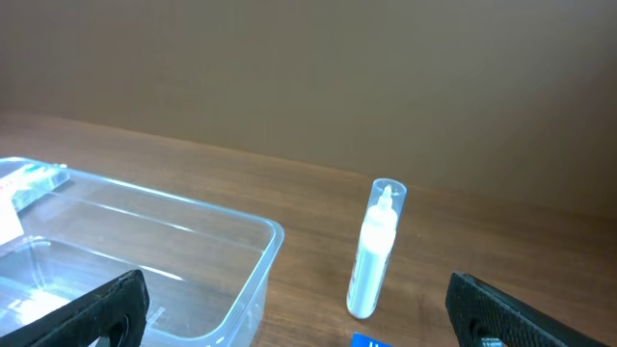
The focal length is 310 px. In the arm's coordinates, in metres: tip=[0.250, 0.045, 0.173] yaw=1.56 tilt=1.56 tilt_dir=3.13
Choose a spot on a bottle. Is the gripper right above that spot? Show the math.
Bottle: pixel (387, 200)
Where the gripper would land: below the picture
Error right in the picture ≈ 0.077 m
Error up in the picture ≈ 0.163 m
Picture right, in the arm's axes = (cos(yaw), sin(yaw)) = (cos(1.56), sin(1.56)) = (0.011, 1.000)
Picture up, in the arm's axes = (-sin(yaw), cos(yaw)) = (-1.000, 0.011)
Move = error right × picture right + error up × picture up = 0.077 × (0.011, 1.000) + 0.163 × (-1.000, 0.011) = (-0.162, 0.079) m
Goal = tip + move = (0.250, 0.045) + (-0.162, 0.079) = (0.088, 0.124) m
Length of the move = √((-0.162)² + 0.079²) = 0.180 m
Lined up (within 0.02 m)? 0.180 ≥ 0.02, so no
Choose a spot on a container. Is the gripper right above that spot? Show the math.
Container: pixel (106, 226)
Where the gripper would land: below the picture
Error right in the picture ≈ -0.231 m
Error up in the picture ≈ 0.252 m
Picture right, in the arm's axes = (cos(yaw), sin(yaw)) = (cos(1.56), sin(1.56)) = (0.011, 1.000)
Picture up, in the arm's axes = (-sin(yaw), cos(yaw)) = (-1.000, 0.011)
Move = error right × picture right + error up × picture up = -0.231 × (0.011, 1.000) + 0.252 × (-1.000, 0.011) = (-0.255, -0.228) m
Goal = tip + move = (0.250, 0.045) + (-0.255, -0.228) = (-0.005, -0.183) m
Length of the move = √((-0.255)² + (-0.228)²) = 0.342 m
Lined up (within 0.02 m)? 0.342 ≥ 0.02, so no
